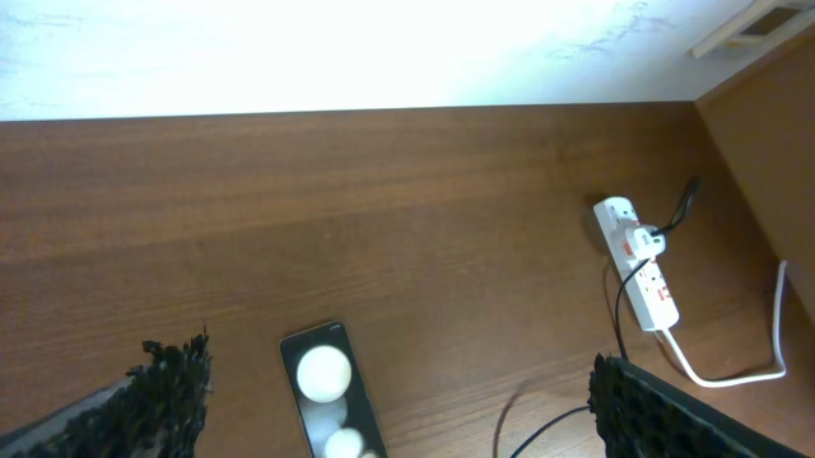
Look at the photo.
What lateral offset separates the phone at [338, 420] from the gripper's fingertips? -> 7.2 centimeters left.
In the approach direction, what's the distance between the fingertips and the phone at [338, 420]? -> 22.2 centimeters.
